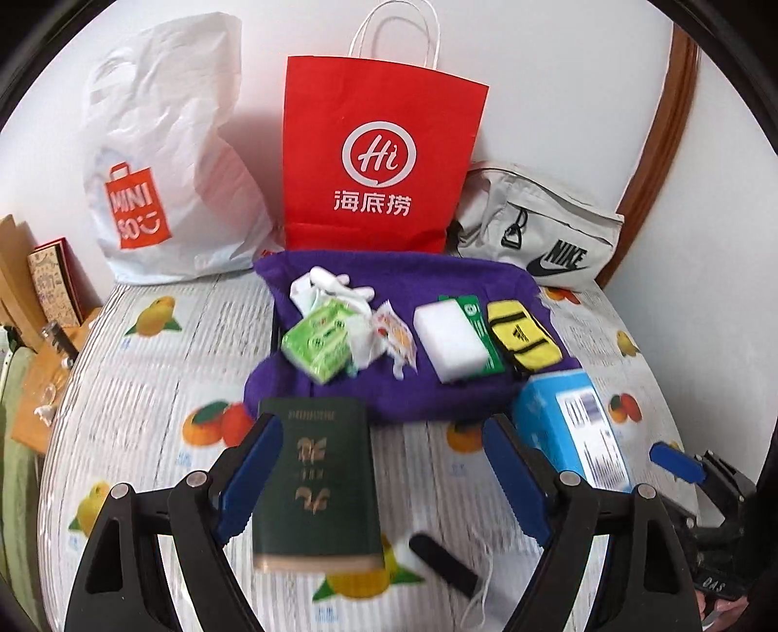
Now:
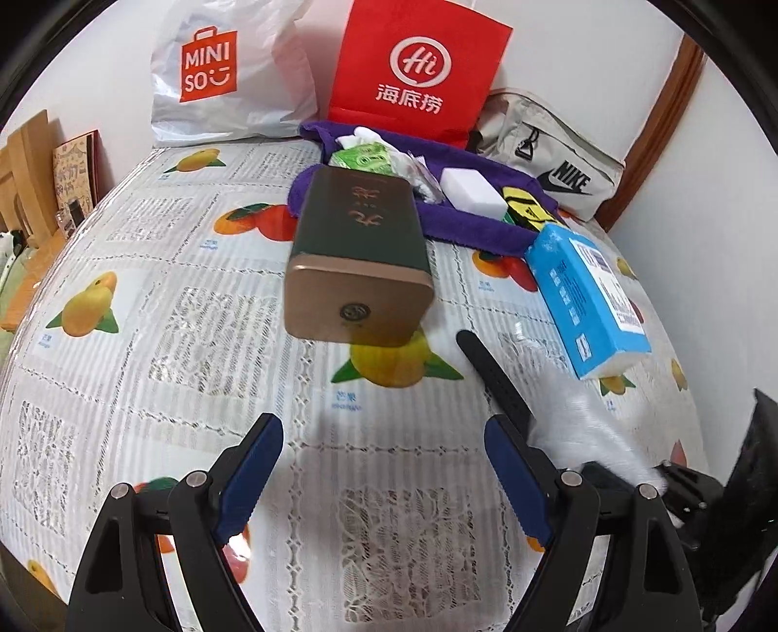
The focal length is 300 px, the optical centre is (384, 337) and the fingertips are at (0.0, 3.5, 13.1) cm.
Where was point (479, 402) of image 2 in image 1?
[439, 598]
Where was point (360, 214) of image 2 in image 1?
[308, 493]
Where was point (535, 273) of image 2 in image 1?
[517, 429]
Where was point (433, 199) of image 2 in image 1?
[403, 359]
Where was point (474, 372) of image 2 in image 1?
[436, 573]
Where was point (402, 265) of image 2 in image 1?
[355, 553]
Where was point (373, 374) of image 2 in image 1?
[346, 589]
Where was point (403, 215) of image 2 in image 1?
[353, 482]
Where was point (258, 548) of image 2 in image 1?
out of view
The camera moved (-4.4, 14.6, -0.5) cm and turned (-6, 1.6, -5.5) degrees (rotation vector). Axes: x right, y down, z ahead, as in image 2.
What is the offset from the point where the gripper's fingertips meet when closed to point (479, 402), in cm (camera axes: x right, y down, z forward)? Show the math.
Match in image 1: (439, 598)
Lens distortion: too large to triangulate
Depth ≈ 19.3 cm
Right of the camera ≈ 6.4 cm
Down from the camera ≈ 4.4 cm
Offset = (right, down, depth) - fingertips = (6.4, 4.4, 19.3) - (0.0, 3.5, 13.1) = (6.4, 0.9, 6.2) cm
Would the fingertips close on that exact spot? no
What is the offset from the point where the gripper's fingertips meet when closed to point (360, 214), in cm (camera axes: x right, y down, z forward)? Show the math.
Match in image 1: (308, 493)
Lens distortion: too large to triangulate
Depth ≈ 17.1 cm
Right of the camera ≈ -1.4 cm
Down from the camera ≈ -7.5 cm
Offset = (right, down, depth) - fingertips = (-1.4, -7.5, 17.1) - (0.0, 3.5, 13.1) = (-1.4, -11.0, 4.0) cm
Would the fingertips close on that exact spot? no
